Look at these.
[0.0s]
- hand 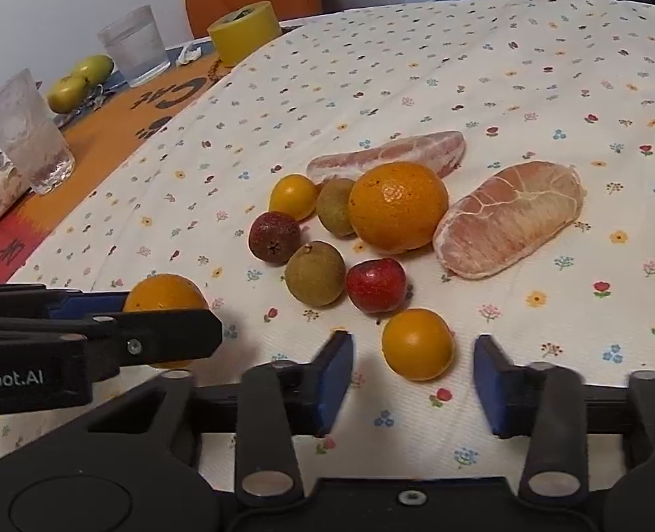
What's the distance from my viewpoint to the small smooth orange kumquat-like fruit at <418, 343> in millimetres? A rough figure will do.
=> 164
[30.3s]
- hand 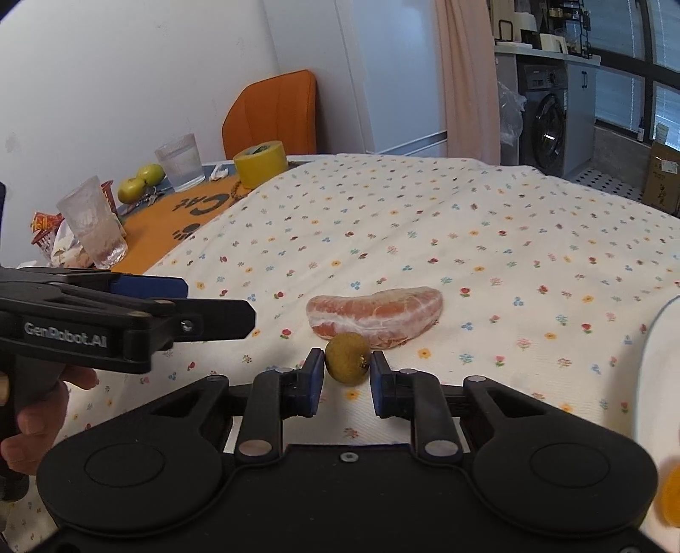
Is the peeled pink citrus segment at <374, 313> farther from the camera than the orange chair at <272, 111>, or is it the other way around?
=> orange chair
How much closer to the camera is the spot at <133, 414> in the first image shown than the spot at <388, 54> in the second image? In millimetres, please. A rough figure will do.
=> 666
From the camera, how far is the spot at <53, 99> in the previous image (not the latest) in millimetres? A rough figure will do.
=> 703
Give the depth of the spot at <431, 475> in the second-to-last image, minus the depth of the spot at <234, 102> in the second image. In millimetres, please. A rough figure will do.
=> -907
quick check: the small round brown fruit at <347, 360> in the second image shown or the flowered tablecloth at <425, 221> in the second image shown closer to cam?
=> small round brown fruit
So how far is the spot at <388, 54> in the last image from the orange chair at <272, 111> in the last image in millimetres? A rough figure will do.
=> 446
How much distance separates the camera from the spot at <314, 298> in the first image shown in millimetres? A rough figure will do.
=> 211
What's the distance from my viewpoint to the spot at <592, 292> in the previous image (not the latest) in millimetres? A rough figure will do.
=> 166
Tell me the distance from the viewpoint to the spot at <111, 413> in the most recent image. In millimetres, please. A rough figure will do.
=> 174
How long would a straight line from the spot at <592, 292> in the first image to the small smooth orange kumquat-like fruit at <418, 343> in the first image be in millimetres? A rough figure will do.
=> 71
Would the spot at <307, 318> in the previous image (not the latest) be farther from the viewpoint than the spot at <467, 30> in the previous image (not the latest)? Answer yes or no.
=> No.
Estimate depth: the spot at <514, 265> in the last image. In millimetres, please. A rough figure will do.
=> 212
